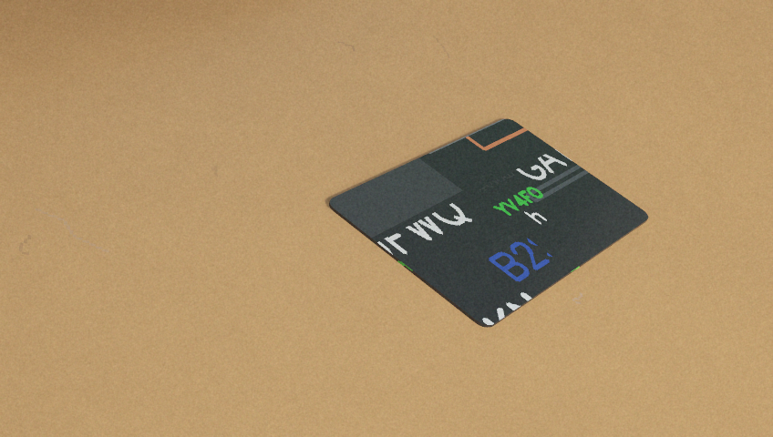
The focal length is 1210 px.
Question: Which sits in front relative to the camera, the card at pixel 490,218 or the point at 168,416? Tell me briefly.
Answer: The point at 168,416, by the look of it.

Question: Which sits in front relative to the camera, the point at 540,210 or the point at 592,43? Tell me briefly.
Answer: The point at 540,210, by the look of it.

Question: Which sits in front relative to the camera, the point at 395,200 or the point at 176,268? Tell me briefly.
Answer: The point at 176,268, by the look of it.

